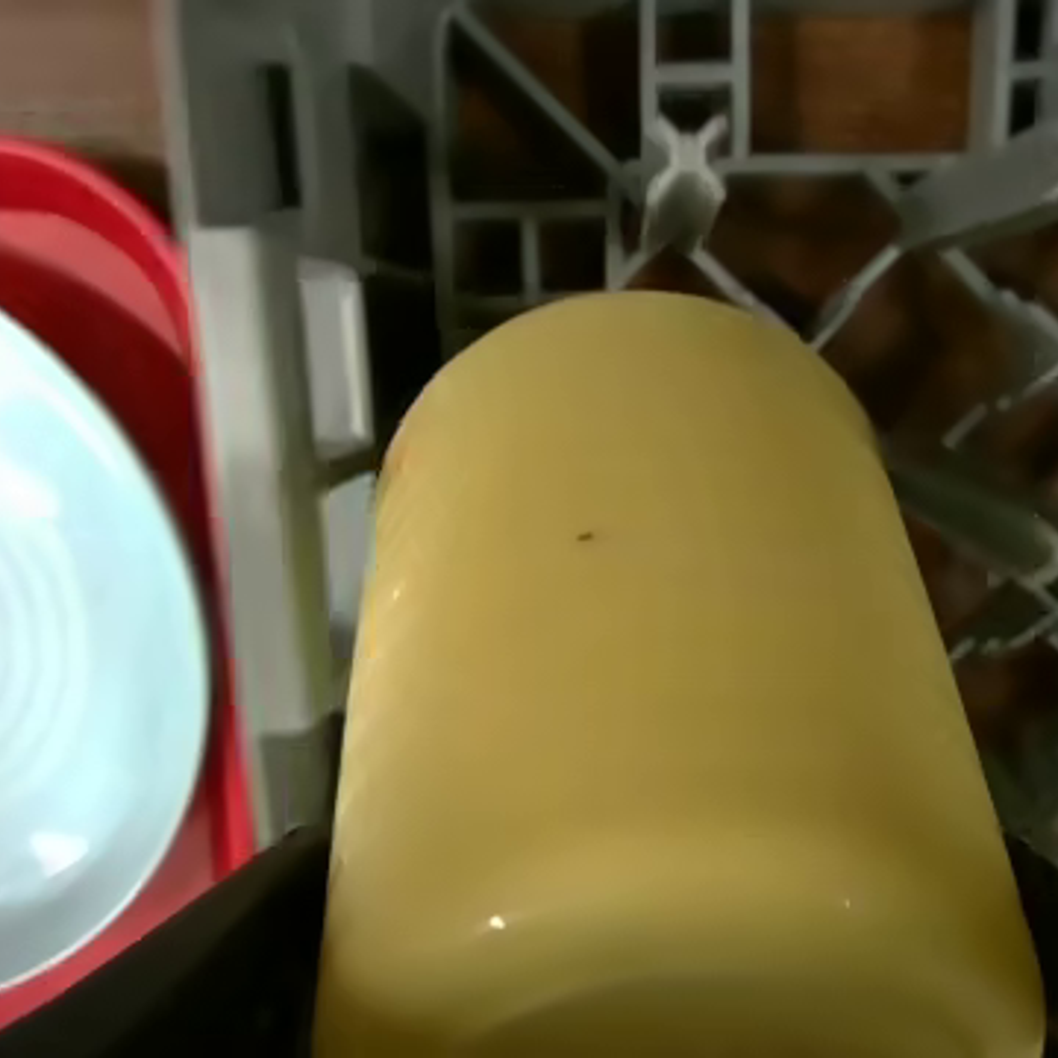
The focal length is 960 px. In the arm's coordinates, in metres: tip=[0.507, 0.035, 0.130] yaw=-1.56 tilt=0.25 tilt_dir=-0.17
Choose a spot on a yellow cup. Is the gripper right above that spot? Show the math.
Yellow cup: at (668, 850)
Where the gripper would land: (626, 579)
Error right in the image ≈ 0.000 m
Error up in the image ≈ 0.018 m (measured parallel to the ground, though from here the point appears below the landing spot)
Image right, in the arm's axes = (cos(yaw), sin(yaw)) = (cos(-1.56), sin(-1.56)) = (0.011, -1.000)
Image up, in the arm's axes = (-sin(yaw), cos(yaw)) = (1.000, 0.011)
Move = error right × image right + error up × image up = 0.000 × (0.011, -1.000) + 0.018 × (1.000, 0.011) = (0.018, 0.000) m
Goal = tip + move = (0.507, 0.035) + (0.018, 0.000) = (0.525, 0.035) m
Distance to move = √(0.018² + 0.000²) = 0.018 m
Lined up (within 0.02 m)? 0.018 < 0.02, so yes
